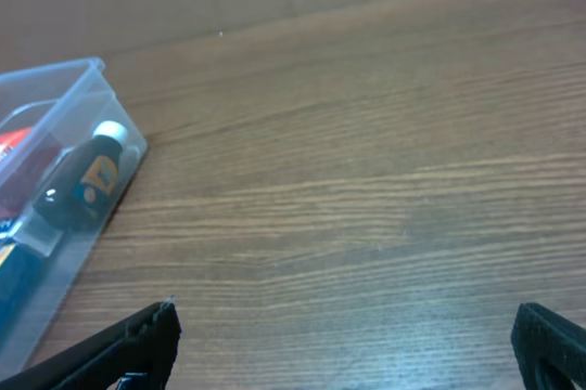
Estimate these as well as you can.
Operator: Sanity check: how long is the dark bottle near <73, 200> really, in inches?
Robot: Estimated 4.6 inches.
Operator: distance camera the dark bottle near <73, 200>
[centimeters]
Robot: 30.0 centimeters from the camera.
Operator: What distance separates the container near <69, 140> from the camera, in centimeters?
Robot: It's about 30.7 centimeters away.
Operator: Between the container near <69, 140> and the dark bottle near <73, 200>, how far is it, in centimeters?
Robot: About 5.5 centimeters.
